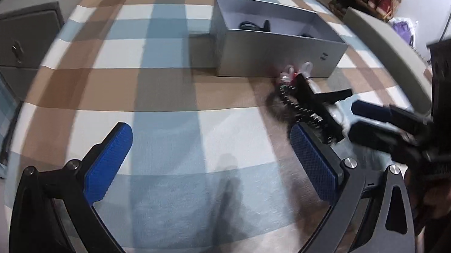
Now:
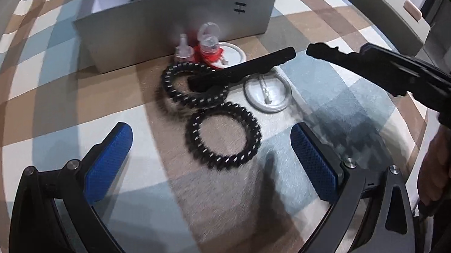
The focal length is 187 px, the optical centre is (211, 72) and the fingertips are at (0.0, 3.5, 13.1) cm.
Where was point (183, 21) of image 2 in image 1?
[291, 56]
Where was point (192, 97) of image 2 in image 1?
[300, 106]
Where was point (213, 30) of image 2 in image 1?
[308, 68]
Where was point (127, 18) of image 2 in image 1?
[255, 41]
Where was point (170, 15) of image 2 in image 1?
[281, 50]
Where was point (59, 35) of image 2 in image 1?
[158, 30]
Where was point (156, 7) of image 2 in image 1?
[274, 41]
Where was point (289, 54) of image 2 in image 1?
[348, 94]
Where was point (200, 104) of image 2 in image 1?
[303, 112]
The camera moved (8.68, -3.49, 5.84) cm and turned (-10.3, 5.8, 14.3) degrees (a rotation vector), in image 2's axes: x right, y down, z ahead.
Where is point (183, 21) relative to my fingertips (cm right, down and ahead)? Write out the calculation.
Same point in image 1: (291, 56)
Lens distortion: too large to triangulate
Estimated depth ≈ 15.1 cm
Right of the camera ≈ -2.3 cm
Down from the camera ≈ -4.3 cm
From the fingertips = (right, down, depth) − fingertips = (-2.3, -4.3, 15.1) − (0.0, 3.5, 13.1) = (-2.3, -7.8, 2.0) cm
Between the fingers? no
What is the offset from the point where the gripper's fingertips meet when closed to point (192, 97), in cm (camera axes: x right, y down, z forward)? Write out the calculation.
Same point in image 1: (300, 106)
Lens distortion: too large to triangulate
Estimated depth ≈ 12.5 cm
Right of the camera = (x − centre x) × depth / focal length = (192 − 211) × 12.5 / 187 = -1.3 cm
Down from the camera = (y − centre y) × depth / focal length = (97 − 72) × 12.5 / 187 = 1.7 cm
From the fingertips = (right, down, depth) − fingertips = (-1.3, 1.7, 12.5) − (0.0, 3.5, 13.1) = (-1.3, -1.8, -0.6) cm
Between the fingers? no
